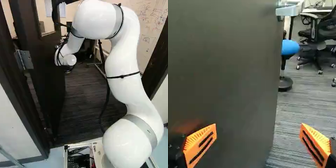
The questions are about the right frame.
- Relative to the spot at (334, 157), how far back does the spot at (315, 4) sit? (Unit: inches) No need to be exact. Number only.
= 86
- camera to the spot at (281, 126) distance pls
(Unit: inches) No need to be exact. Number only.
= 45
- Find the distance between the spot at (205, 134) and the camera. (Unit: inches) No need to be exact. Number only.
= 6
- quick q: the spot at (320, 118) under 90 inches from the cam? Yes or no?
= yes
